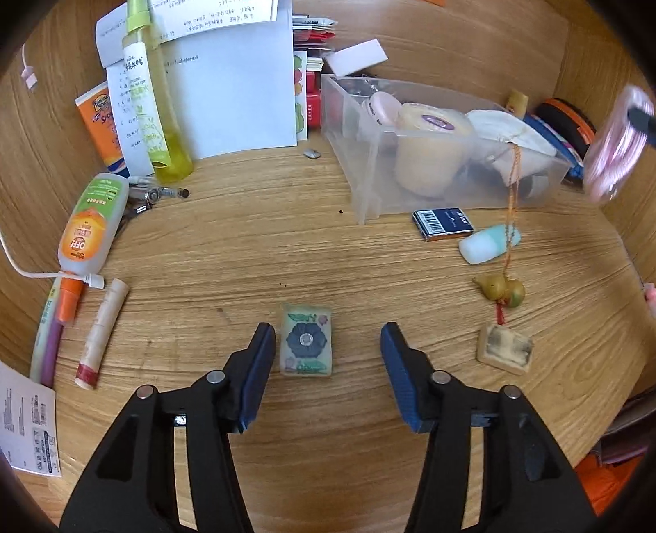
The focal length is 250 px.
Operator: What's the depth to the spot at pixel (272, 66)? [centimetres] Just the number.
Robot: 18
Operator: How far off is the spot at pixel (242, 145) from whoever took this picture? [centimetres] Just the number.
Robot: 25
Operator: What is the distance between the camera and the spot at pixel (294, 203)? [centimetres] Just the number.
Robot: 20
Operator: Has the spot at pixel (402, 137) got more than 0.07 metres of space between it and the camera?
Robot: Yes.
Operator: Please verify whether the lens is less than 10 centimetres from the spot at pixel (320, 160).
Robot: No.
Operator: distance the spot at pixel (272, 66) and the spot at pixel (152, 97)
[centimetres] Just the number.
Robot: 12
